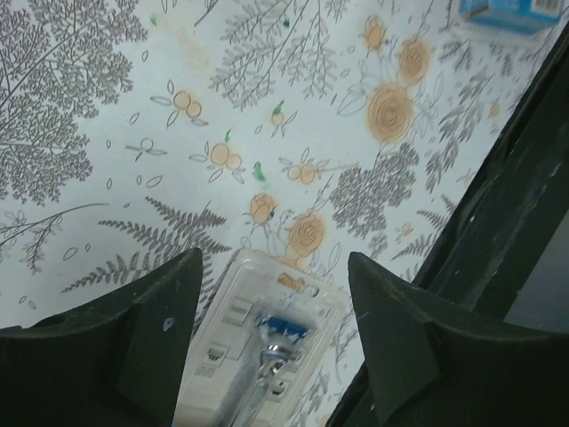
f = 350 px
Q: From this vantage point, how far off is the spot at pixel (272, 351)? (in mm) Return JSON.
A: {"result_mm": 238}
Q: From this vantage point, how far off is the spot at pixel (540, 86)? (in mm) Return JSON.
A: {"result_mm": 309}
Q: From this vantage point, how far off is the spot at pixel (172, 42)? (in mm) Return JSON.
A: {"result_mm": 186}
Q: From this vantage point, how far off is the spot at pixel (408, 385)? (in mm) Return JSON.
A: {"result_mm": 82}
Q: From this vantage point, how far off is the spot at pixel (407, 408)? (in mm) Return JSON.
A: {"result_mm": 83}
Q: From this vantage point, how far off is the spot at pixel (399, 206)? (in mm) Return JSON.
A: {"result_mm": 273}
